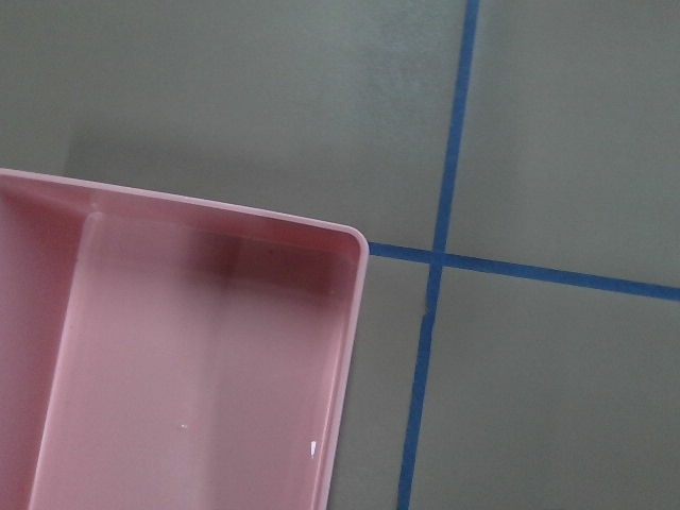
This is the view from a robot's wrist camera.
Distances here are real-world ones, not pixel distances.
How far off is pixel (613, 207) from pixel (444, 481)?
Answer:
25 centimeters
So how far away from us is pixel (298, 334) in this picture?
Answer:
39 centimeters
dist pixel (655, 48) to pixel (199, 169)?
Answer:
38 centimeters
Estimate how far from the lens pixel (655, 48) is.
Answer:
39 centimeters
